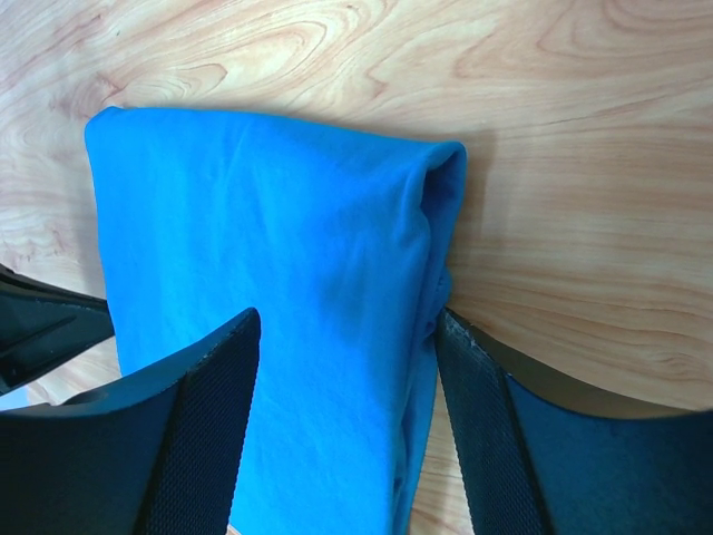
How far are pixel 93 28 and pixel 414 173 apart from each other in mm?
264

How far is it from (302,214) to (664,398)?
12.0 centimetres

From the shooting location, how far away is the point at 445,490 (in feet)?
0.535

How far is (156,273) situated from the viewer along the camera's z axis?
0.240m

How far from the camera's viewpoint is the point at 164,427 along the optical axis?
75 mm

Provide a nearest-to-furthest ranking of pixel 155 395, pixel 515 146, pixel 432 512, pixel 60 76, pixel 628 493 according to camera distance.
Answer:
pixel 628 493 → pixel 155 395 → pixel 515 146 → pixel 432 512 → pixel 60 76

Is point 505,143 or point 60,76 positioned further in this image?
point 60,76

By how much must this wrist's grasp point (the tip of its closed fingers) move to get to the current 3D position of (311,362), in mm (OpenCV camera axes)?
(-15, 18, 20)

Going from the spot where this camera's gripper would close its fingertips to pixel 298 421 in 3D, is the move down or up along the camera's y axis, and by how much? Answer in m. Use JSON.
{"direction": "down", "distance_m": 0.046}

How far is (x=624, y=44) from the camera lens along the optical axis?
0.103 metres

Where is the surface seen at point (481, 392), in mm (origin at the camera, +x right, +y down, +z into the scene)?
(31, 30, 103)

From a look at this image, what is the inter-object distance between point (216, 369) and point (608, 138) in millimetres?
113

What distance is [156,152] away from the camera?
8.34 inches

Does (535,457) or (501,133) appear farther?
(501,133)

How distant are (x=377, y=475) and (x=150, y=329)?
16.7cm

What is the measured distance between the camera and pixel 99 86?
0.916 ft

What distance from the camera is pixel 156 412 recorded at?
7.2 centimetres

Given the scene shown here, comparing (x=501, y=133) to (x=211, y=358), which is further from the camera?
(x=501, y=133)

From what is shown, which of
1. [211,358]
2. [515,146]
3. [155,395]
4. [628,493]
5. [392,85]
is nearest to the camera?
[628,493]

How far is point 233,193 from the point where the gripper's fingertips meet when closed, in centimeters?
7.5

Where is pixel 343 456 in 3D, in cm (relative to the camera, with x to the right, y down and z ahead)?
(-0.3, 7.4, 16.7)

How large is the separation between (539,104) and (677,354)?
0.243 feet

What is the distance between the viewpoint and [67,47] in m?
0.298

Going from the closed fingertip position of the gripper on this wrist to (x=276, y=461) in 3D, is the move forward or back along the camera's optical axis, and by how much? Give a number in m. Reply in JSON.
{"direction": "forward", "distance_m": 0.049}

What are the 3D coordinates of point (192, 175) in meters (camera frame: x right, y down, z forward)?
(-0.073, -0.041, 0.197)

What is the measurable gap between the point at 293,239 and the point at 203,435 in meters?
0.082

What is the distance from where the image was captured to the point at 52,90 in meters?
0.330
